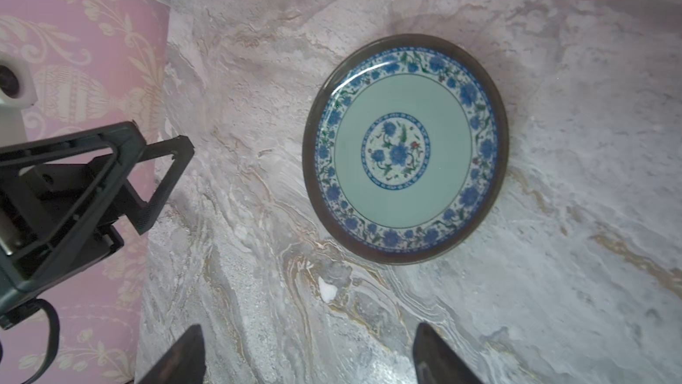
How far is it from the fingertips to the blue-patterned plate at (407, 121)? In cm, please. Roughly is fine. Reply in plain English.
Distance is 17 cm.
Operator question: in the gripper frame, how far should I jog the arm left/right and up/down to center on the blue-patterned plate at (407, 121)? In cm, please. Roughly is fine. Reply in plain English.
Shift 8 cm right and 2 cm up.
